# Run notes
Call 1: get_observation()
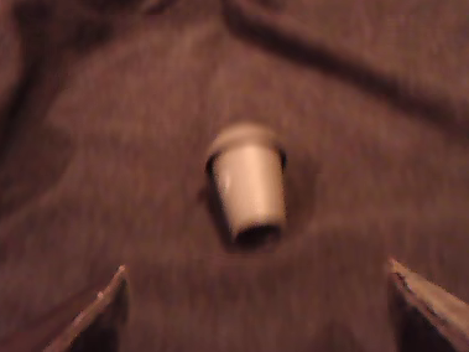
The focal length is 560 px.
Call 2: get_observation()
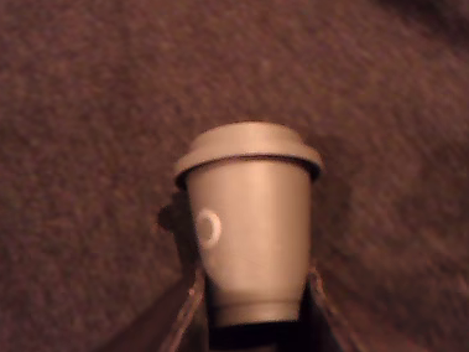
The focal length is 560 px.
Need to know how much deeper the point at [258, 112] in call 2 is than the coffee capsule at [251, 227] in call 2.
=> 44 mm, approximately.
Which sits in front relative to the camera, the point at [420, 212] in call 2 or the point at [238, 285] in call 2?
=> The point at [238, 285] in call 2 is nearer.
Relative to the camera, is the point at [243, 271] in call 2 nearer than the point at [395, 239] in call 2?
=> Yep
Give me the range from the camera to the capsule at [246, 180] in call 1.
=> Maybe 219 mm.
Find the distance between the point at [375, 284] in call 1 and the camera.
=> Its depth is about 211 mm.
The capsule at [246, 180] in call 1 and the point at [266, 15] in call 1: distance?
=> About 160 mm, straight-line.
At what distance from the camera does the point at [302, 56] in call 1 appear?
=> About 324 mm.
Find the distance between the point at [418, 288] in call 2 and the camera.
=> 138 mm or so.
